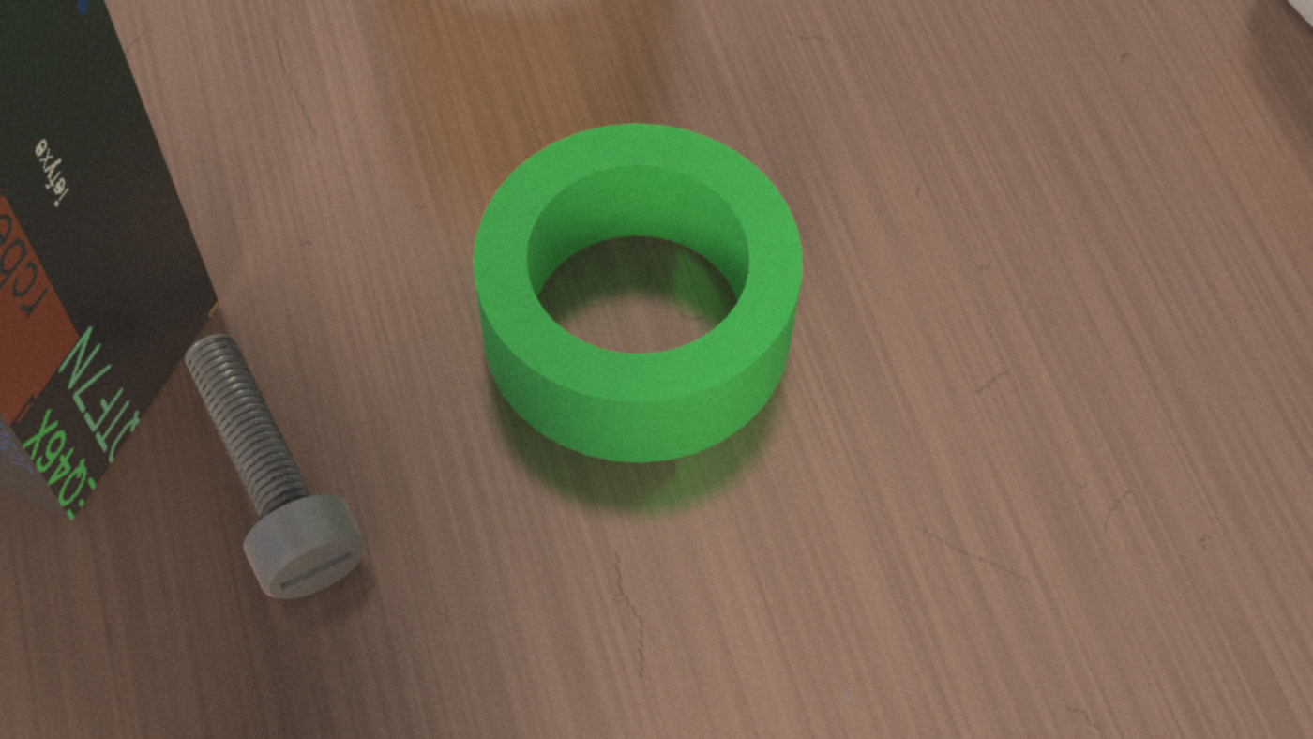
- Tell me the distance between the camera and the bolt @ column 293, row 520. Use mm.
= 243
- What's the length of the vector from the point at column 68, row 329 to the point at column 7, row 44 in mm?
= 48
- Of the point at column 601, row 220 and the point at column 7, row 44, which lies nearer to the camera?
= point at column 7, row 44
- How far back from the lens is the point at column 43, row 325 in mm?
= 230
